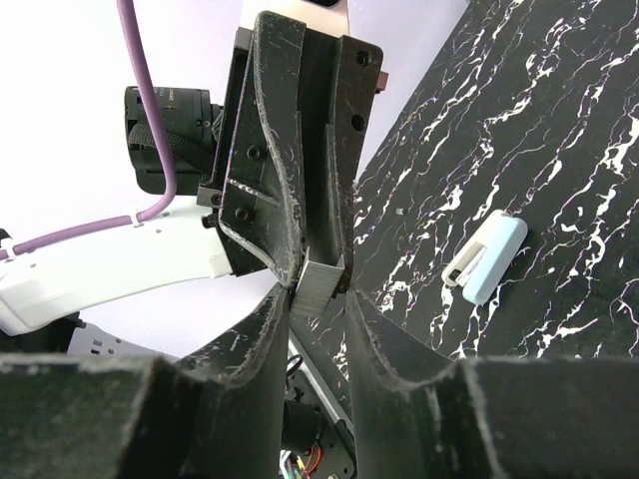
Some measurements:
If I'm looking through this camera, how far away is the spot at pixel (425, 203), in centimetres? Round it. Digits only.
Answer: 58
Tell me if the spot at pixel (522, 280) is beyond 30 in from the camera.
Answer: no
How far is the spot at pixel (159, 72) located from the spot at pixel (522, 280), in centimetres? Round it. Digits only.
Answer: 58
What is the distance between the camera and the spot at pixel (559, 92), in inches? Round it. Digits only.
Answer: 19
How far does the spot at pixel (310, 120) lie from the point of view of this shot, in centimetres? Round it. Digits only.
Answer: 18
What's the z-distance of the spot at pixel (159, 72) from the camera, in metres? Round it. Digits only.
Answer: 0.59
